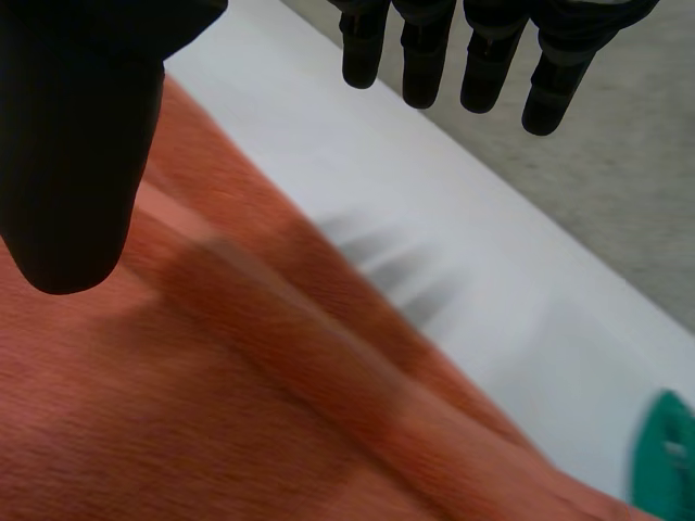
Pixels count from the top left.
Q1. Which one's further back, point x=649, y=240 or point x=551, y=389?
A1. Point x=649, y=240

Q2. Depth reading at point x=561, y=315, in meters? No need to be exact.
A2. 0.32 meters

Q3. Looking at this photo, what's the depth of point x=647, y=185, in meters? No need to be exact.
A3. 0.45 meters

